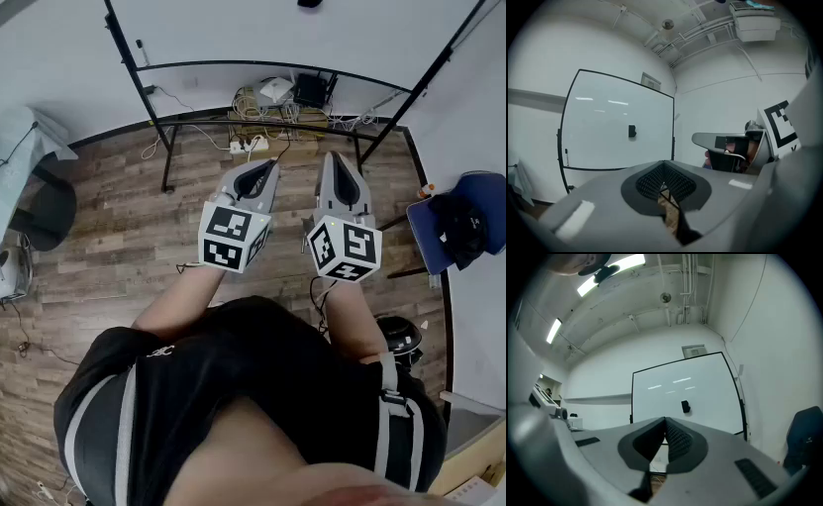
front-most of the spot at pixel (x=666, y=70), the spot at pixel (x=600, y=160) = spot at pixel (x=600, y=160)
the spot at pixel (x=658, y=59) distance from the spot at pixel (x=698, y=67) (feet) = 3.1
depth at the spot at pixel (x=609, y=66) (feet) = 2.3
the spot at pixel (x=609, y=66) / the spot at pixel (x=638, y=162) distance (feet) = 4.2
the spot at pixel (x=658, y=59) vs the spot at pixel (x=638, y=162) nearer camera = spot at pixel (x=638, y=162)
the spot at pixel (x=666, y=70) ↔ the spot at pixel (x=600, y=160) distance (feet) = 6.8
